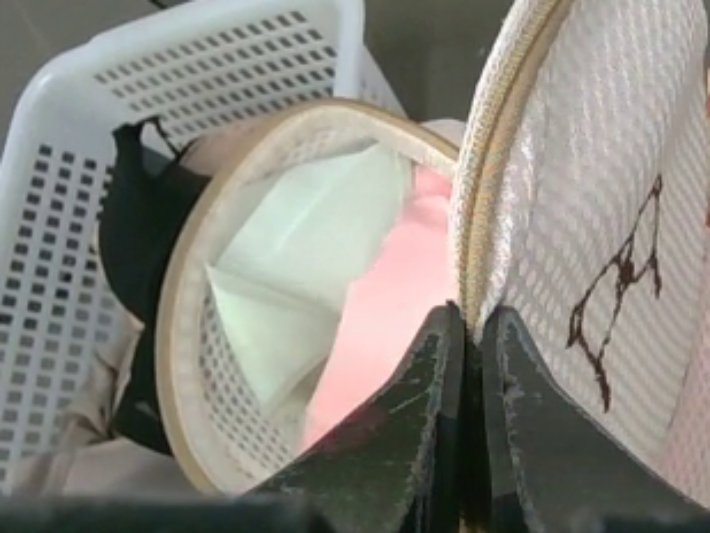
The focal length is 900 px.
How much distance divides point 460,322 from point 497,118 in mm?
33

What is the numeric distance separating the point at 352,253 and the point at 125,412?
5.89 inches

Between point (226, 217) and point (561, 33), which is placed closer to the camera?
point (561, 33)

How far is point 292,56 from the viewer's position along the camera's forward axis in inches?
19.59

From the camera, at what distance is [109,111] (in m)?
0.585

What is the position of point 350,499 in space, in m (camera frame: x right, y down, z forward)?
(0.000, 0.019, 0.076)

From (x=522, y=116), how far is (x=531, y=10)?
0.067 ft

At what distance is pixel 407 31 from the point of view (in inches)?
21.38

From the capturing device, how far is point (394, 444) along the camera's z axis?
9.0 centimetres

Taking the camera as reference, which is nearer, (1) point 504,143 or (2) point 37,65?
(1) point 504,143

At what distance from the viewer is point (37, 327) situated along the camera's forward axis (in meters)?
0.559

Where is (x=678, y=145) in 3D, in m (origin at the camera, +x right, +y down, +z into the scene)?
(0.070, -0.026, 0.187)

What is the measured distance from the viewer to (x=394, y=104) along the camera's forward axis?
1.608 feet

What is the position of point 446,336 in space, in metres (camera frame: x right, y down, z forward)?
(0.013, 0.009, 0.123)

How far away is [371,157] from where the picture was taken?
0.328m

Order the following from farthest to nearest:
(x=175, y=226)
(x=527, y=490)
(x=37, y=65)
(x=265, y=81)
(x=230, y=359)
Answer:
(x=37, y=65) → (x=265, y=81) → (x=175, y=226) → (x=230, y=359) → (x=527, y=490)

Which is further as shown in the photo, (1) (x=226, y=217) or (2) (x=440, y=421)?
(1) (x=226, y=217)

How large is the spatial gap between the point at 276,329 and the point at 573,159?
0.642ft

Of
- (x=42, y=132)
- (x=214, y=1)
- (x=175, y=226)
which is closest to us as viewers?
(x=175, y=226)

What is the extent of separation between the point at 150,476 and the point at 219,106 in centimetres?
22.5

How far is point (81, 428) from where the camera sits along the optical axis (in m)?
0.540

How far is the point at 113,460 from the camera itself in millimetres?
481

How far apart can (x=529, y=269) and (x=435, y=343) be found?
0.029m
